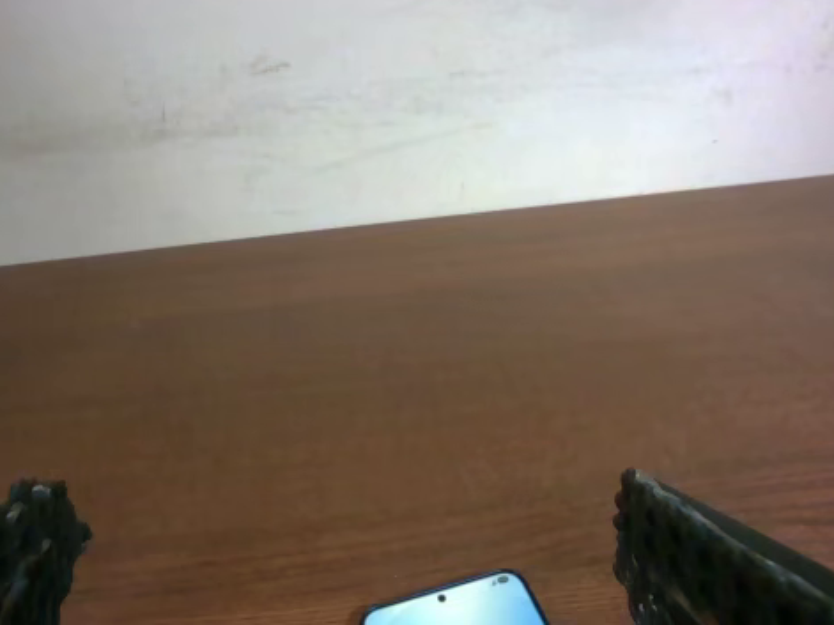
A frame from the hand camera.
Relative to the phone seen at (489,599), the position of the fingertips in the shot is higher.
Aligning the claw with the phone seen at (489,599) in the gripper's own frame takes 59 mm to the right and 148 mm down.
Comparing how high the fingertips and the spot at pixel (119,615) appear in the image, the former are higher.
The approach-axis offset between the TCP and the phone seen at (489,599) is 94 mm.
